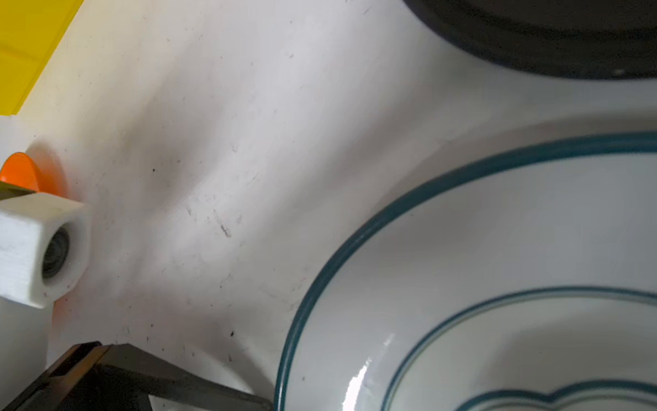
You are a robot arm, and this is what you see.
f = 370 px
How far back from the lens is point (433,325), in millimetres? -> 125 mm
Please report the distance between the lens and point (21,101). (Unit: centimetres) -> 33.1 cm
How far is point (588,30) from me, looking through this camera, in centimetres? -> 10.2 cm
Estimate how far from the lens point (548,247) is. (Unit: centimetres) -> 11.1 cm
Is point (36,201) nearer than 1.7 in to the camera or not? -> no
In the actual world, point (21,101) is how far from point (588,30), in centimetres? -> 43.4 cm
